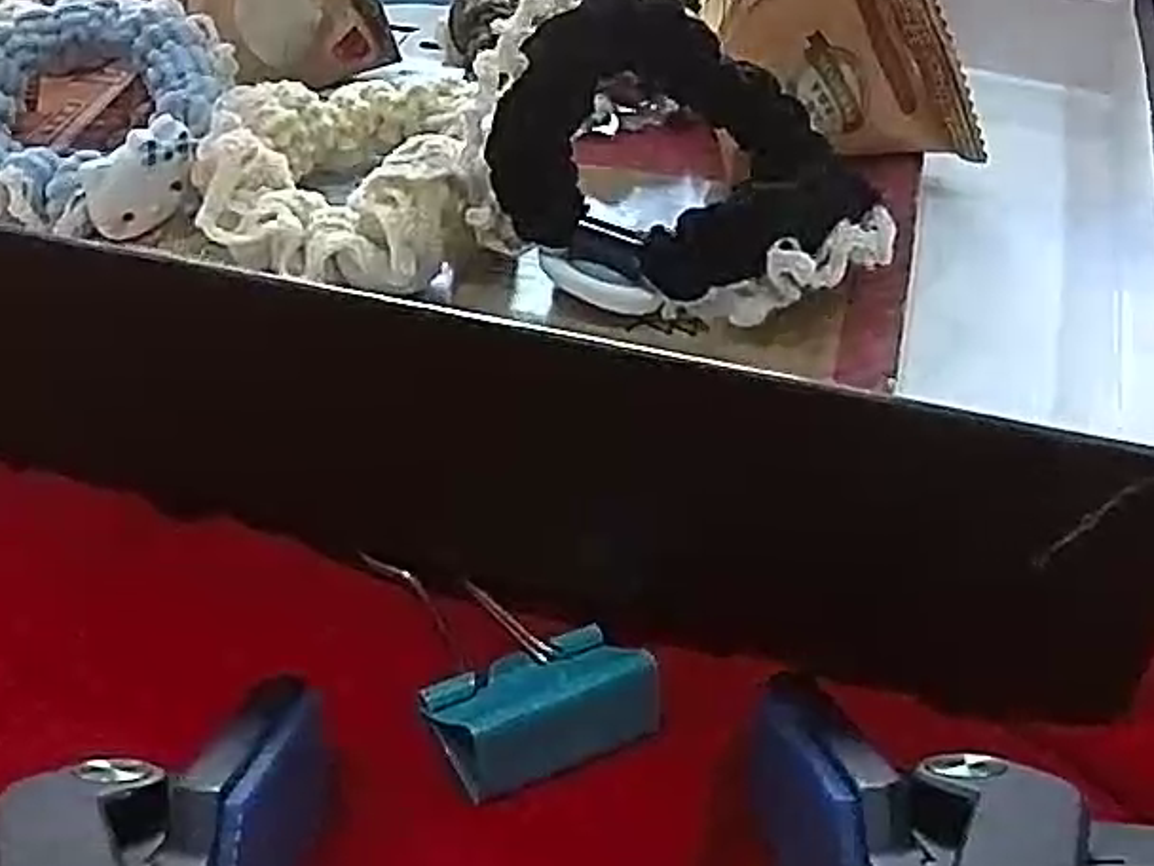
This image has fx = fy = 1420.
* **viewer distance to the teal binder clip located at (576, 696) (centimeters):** 16.3
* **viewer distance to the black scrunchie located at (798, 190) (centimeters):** 22.4
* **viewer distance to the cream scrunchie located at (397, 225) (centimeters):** 22.8
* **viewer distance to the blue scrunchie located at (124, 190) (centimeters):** 24.6
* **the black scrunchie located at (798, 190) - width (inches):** 2.0
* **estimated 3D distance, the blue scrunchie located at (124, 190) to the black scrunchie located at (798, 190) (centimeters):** 11.8
